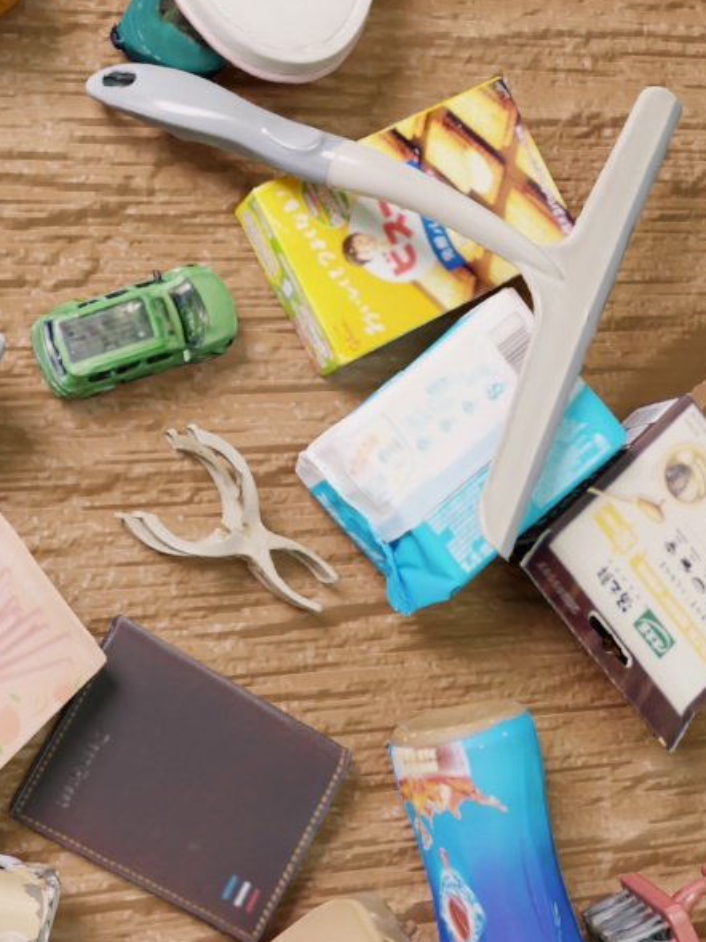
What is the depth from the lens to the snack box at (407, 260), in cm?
67.0
